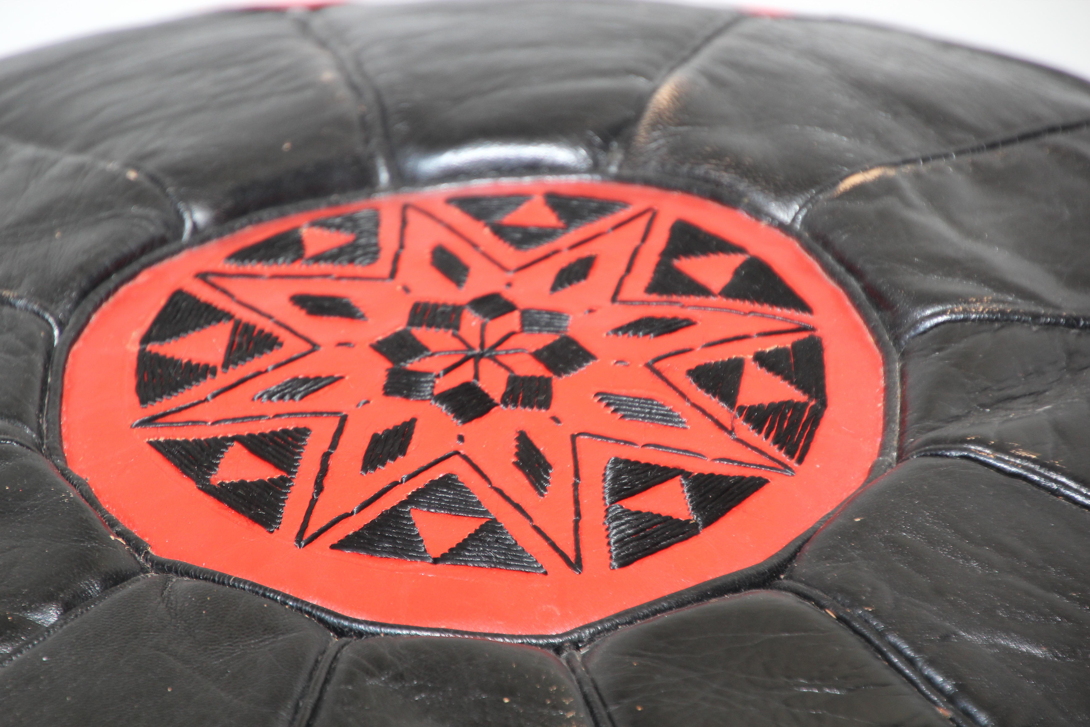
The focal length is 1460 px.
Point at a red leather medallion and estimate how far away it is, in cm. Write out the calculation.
Location: (481, 402)
Opposite edges: (62, 415), (880, 389)
Apparent size = sqrt((880 - 62)^2 + (415 - 389)^2) = 818 px
True size: about 20.5 cm
Distance = focal length * true size / apparent size = 1460 * 20.5 / 818 = 36.6 cm
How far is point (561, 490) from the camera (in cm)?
34.1
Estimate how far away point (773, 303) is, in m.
0.393
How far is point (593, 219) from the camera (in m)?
0.433
